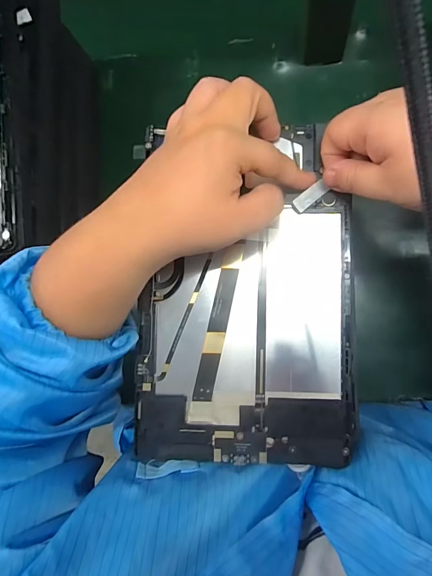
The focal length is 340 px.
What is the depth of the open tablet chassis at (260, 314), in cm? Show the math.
Edges: (328, 193), (326, 467)
Actual size ≈ 19.5 cm
Size in the image = √((328 − 326)² + (467 − 193)²) = 274 px
Depth = focal length × actual size ÷ size in the image = 340 × 19.5 ÷ 274 = 24.2 cm
